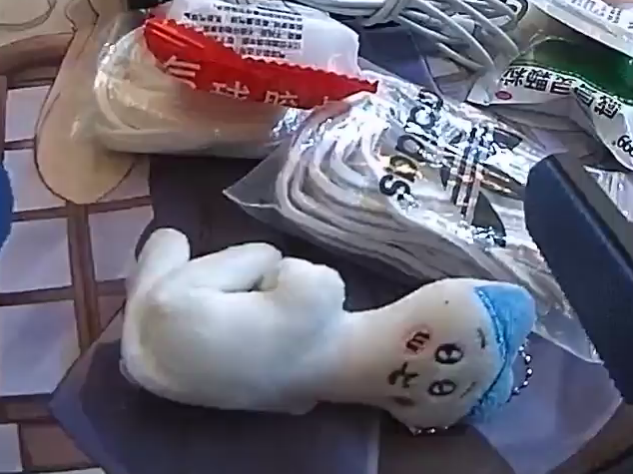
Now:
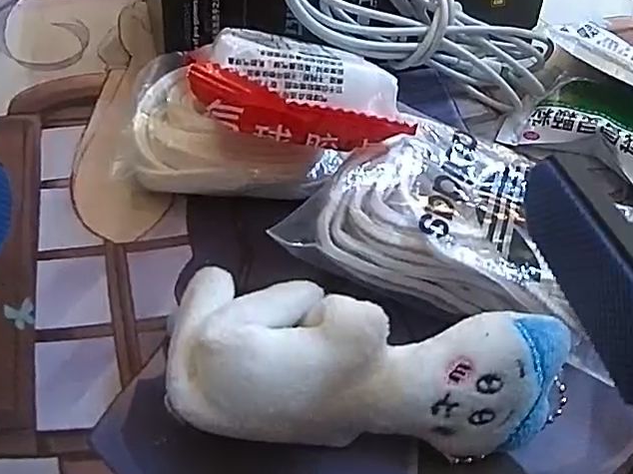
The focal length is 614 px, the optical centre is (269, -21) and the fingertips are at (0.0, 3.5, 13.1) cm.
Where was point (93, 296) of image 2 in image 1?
[54, 259]
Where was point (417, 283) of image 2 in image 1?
[379, 246]
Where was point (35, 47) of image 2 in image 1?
[3, 8]
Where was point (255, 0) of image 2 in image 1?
out of view
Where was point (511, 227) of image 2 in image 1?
[477, 189]
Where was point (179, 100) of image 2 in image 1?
[141, 58]
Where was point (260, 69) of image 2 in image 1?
[216, 24]
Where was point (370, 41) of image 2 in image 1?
out of view
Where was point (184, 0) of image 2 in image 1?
out of view
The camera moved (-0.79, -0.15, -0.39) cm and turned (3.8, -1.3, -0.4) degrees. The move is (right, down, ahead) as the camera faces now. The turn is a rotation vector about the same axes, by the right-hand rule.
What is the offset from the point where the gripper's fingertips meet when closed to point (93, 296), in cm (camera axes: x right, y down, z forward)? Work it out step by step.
In image 1: (54, 259)
Lens distortion: too large to triangulate
Depth by eye ≈ 15.3 cm
Right of the camera ≈ -5.0 cm
Down from the camera ≈ 9.0 cm
Offset = (right, down, depth) - fingertips = (-5.0, 9.0, 15.3) - (0.0, 3.5, 13.1) = (-5.0, 5.5, 2.2) cm
Is that point where the fingertips would close? no
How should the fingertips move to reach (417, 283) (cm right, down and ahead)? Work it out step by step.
In image 1: (379, 246)
Lens distortion: too large to triangulate
Depth by eye ≈ 14.0 cm
Right of the camera ≈ 3.8 cm
Down from the camera ≈ 7.8 cm
Offset = (right, down, depth) - fingertips = (3.8, 7.8, 14.0) - (0.0, 3.5, 13.1) = (3.8, 4.3, 0.9) cm
Is that point where the fingertips would close? no
